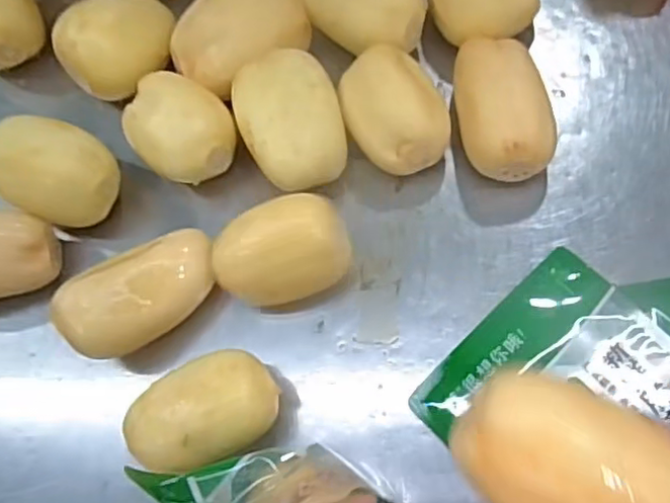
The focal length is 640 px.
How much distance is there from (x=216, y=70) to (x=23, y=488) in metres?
0.397

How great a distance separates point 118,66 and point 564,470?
558 mm

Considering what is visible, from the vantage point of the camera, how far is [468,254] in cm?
57.4

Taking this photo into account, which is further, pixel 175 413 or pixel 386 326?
pixel 386 326

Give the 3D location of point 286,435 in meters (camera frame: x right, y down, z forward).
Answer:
(-0.039, 0.157, 0.540)

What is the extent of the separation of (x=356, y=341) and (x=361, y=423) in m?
0.073

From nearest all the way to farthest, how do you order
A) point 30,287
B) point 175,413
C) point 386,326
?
point 175,413 < point 386,326 < point 30,287

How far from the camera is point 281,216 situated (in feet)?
1.814

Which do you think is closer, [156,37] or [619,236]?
[619,236]

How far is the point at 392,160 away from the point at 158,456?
0.309 m

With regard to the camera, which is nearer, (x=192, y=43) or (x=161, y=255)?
(x=161, y=255)

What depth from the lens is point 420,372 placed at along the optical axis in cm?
54.2

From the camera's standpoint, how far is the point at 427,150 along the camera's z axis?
0.575 metres

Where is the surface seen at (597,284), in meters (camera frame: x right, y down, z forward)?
(0.228, 0.028, 0.528)

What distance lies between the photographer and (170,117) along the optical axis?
1.946ft

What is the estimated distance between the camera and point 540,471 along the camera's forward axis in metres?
0.241

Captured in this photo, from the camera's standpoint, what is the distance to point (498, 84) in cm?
54.8

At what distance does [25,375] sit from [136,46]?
31.2 cm

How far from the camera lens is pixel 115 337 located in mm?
559

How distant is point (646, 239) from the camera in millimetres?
548

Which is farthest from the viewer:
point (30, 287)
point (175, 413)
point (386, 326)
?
point (30, 287)

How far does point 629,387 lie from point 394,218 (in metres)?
0.259

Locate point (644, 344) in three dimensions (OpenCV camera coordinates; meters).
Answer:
(0.262, 0.078, 0.503)
